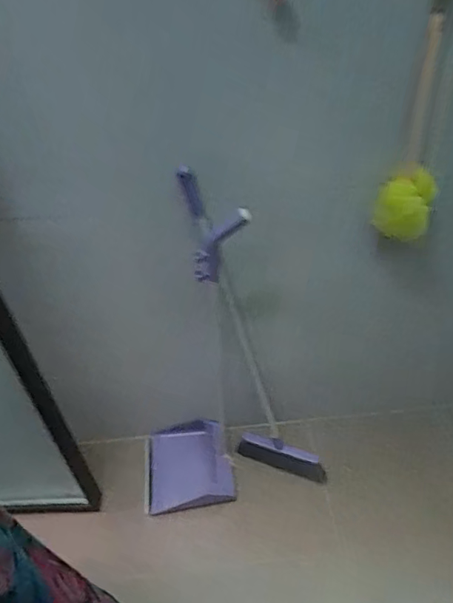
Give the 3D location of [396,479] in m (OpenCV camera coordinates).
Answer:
(0.492, 0.518, 1.328)

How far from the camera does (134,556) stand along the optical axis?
3.833 feet

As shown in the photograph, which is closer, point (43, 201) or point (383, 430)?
point (43, 201)

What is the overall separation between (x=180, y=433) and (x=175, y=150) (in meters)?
0.842

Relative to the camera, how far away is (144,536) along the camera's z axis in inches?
47.14

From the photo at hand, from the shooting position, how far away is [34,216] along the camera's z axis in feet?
3.231

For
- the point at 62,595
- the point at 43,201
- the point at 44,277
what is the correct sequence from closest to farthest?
the point at 62,595 < the point at 43,201 < the point at 44,277

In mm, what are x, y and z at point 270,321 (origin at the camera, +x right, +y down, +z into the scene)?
(111, 51, 1157)

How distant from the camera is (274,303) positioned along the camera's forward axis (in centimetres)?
112.0

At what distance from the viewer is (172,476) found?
127.3 centimetres

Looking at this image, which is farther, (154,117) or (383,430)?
(383,430)

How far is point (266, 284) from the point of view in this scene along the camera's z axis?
1.058 meters

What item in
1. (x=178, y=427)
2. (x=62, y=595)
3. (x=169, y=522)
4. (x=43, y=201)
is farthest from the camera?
(x=178, y=427)

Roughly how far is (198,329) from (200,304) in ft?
0.274

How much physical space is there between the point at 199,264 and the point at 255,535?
2.502ft

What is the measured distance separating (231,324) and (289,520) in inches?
21.61

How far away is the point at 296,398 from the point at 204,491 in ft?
1.292

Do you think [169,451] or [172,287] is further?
[169,451]

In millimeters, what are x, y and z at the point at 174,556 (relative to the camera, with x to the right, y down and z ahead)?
(-134, 655, 1173)

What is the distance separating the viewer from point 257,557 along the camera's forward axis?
116.5cm

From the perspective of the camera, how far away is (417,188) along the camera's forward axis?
828mm

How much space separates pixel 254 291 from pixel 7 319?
1.708 ft

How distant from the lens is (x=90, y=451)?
1327 millimetres
